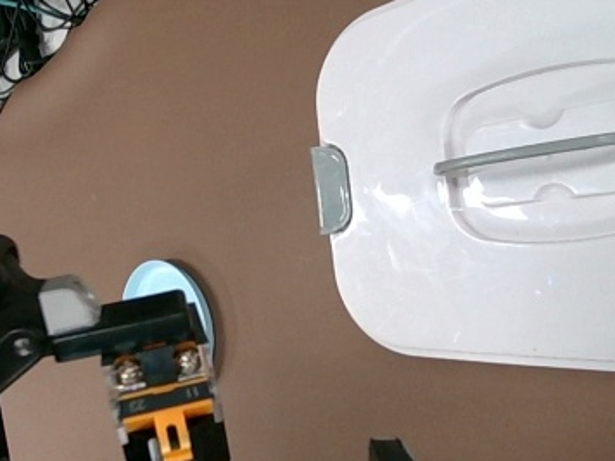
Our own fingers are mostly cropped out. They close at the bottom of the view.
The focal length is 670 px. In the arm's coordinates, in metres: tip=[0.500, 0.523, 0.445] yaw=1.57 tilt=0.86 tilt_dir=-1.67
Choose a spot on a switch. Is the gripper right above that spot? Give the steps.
Switch: pixel (171, 425)
Where the gripper would land: (610, 299)
Error right in the picture ≈ -0.025 m
Error up in the picture ≈ -0.004 m
Picture right, in the arm's axes = (cos(yaw), sin(yaw)) = (cos(1.57), sin(1.57)) = (0.001, 1.000)
Picture up, in the arm's axes = (-sin(yaw), cos(yaw)) = (-1.000, 0.001)
Move = error right × picture right + error up × picture up = -0.025 × (0.001, 1.000) + (-0.004) × (-1.000, 0.001) = (0.004, -0.025) m
Goal = tip + move = (0.500, 0.523) + (0.004, -0.025) = (0.504, 0.498) m
Distance to move = √(0.004² + (-0.025)²) = 0.025 m
Lined up (within 0.02 m)? 0.025 ≥ 0.02, so no
